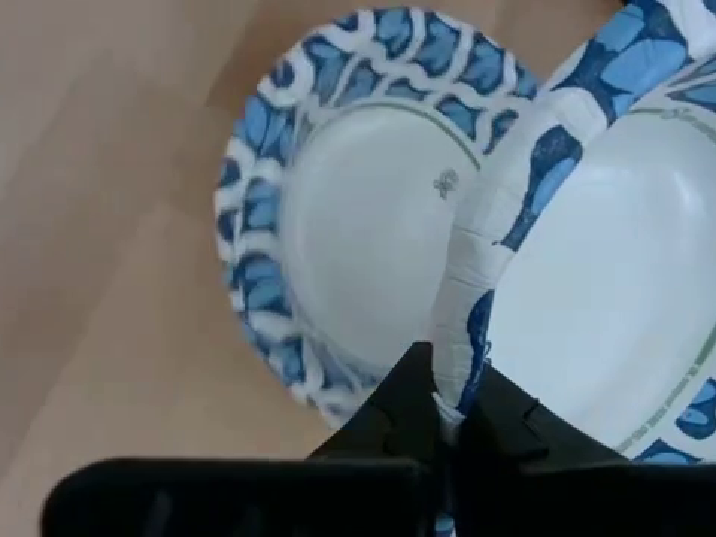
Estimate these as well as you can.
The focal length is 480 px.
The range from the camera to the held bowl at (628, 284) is 123 mm.
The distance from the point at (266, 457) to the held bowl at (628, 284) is 189 mm.
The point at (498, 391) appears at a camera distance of 75 mm.
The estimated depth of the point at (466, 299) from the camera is 72 mm.
